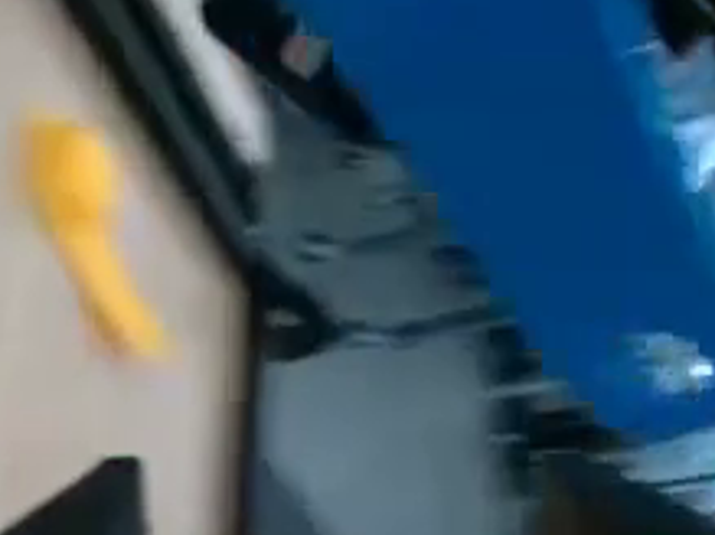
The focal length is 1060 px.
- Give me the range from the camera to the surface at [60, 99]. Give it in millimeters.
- 490 millimeters
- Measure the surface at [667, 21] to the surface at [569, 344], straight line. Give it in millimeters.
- 130 millimeters
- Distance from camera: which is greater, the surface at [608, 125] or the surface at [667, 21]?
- the surface at [667, 21]
